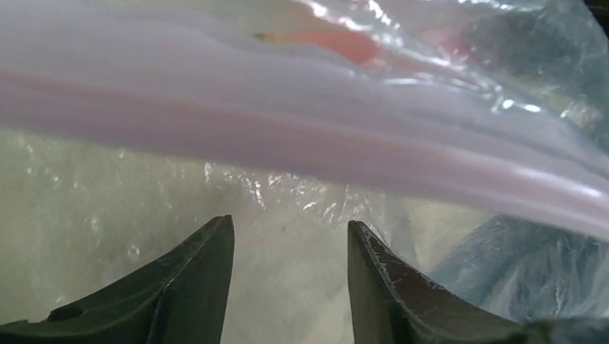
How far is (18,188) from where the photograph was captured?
0.443ft

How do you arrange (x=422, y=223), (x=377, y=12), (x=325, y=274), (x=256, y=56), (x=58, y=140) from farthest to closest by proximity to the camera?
1. (x=422, y=223)
2. (x=325, y=274)
3. (x=377, y=12)
4. (x=256, y=56)
5. (x=58, y=140)

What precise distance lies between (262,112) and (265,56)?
0.021 meters

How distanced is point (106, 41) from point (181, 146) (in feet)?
0.139

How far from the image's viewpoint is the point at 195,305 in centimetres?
10.3

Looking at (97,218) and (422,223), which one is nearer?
(97,218)

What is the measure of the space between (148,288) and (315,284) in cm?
13.0

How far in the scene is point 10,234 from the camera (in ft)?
0.454

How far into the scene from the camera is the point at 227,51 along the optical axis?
0.156m

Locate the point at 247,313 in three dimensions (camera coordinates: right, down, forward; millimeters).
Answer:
(-24, 61, 192)

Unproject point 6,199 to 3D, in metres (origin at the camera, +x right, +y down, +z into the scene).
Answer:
(-0.090, 0.008, 0.134)

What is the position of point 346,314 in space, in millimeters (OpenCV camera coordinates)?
(21, 71, 223)

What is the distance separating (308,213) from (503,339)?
6.37 inches

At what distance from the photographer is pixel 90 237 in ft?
0.489

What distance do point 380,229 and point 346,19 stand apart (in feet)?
0.346

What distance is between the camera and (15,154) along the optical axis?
131 mm

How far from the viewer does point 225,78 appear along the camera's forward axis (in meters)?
0.157

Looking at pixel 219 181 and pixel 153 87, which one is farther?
pixel 219 181

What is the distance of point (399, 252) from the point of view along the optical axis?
0.237 m

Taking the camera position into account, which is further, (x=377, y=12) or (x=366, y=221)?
(x=366, y=221)

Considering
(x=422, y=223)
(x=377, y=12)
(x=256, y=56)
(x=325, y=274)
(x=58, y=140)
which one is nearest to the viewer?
(x=58, y=140)

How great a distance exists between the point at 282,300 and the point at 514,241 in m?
0.172

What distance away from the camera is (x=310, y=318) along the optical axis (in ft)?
0.692
